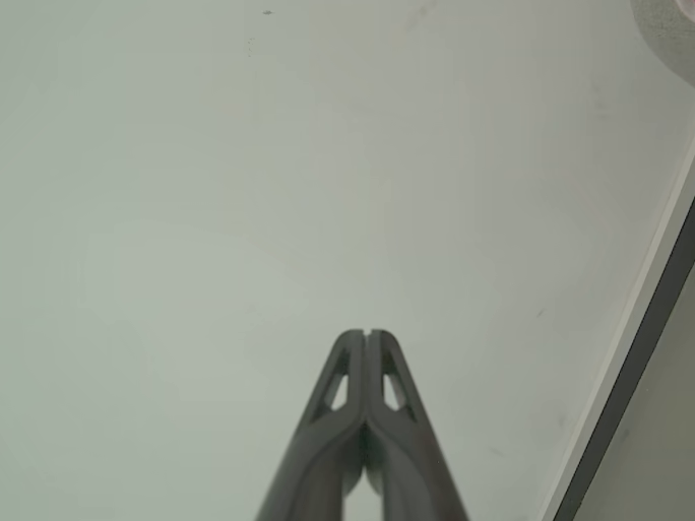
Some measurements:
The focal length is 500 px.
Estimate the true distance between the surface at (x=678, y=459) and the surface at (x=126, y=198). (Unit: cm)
About 81.1 centimetres apart.

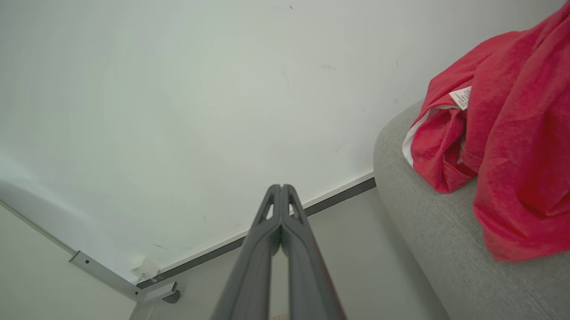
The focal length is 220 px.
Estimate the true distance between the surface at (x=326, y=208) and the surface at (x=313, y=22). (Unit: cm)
About 57.0 centimetres apart.

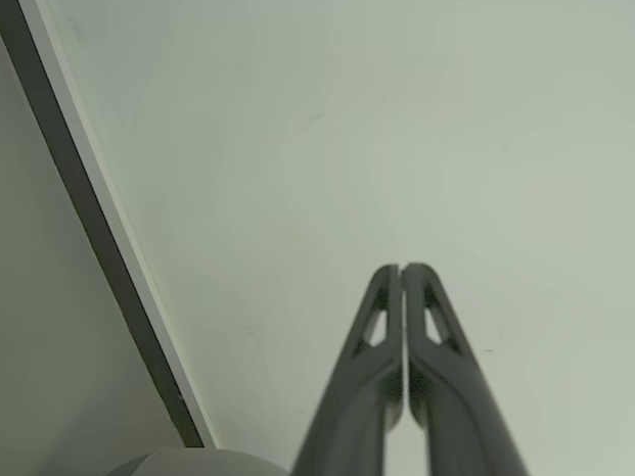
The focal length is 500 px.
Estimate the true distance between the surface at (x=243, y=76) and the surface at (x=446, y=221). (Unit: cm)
About 32.1 centimetres apart.

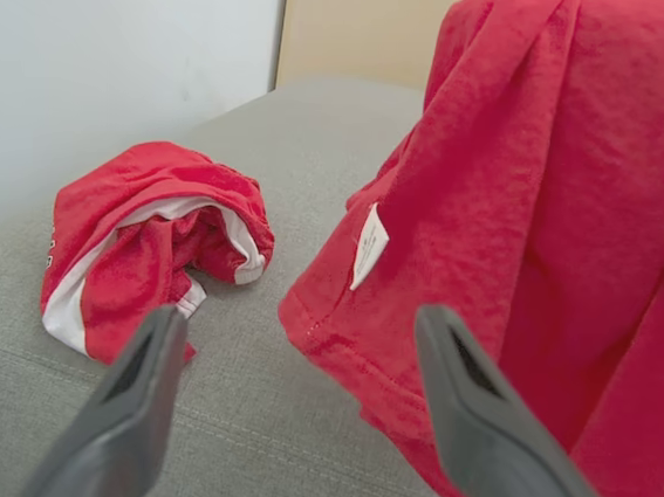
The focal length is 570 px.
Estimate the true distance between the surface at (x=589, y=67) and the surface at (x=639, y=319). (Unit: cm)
About 9.5 centimetres apart.

